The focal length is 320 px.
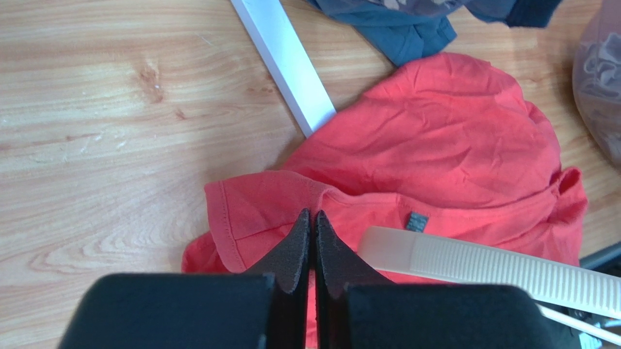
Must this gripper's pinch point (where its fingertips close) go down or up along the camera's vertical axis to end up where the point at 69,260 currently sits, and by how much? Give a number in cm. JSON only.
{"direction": "down", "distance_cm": 4.1}

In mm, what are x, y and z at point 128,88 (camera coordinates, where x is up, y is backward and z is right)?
(66, -232, -139)

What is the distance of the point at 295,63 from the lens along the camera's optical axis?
0.837 ft

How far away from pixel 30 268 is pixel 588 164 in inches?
24.23

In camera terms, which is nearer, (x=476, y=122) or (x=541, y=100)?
(x=476, y=122)

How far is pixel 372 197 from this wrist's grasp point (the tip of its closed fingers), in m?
0.109

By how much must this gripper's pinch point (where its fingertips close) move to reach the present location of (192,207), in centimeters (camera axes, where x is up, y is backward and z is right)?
(-0.5, -10.3, -9.7)

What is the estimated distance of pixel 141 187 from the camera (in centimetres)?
23.8

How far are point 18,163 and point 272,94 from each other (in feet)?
0.609

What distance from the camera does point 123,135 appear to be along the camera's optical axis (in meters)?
0.232

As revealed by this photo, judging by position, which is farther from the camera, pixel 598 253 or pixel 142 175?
pixel 598 253

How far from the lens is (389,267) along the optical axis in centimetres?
17.1

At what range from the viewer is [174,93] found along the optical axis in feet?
0.798

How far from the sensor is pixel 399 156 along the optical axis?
26.4 centimetres

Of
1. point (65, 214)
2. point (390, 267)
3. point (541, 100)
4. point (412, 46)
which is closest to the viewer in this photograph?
point (390, 267)

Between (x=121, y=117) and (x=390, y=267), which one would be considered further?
(x=121, y=117)

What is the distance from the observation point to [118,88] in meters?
0.230

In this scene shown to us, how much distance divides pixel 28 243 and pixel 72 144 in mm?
73

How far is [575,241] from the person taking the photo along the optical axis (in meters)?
0.304

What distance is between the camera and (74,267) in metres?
0.225

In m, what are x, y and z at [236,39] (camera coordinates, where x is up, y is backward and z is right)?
(0.113, -0.258, -0.064)

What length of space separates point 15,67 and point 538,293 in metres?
0.344

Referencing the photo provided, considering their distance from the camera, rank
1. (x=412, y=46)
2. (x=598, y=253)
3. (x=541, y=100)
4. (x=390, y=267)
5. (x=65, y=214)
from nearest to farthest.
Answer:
(x=390, y=267)
(x=65, y=214)
(x=412, y=46)
(x=541, y=100)
(x=598, y=253)

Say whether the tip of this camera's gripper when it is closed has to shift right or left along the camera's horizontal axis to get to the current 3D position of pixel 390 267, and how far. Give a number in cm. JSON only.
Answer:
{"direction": "right", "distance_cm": 4.2}

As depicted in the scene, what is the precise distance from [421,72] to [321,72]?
0.094 metres

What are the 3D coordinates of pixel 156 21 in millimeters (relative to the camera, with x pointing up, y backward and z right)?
(119, -237, -120)

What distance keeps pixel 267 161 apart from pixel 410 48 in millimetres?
174
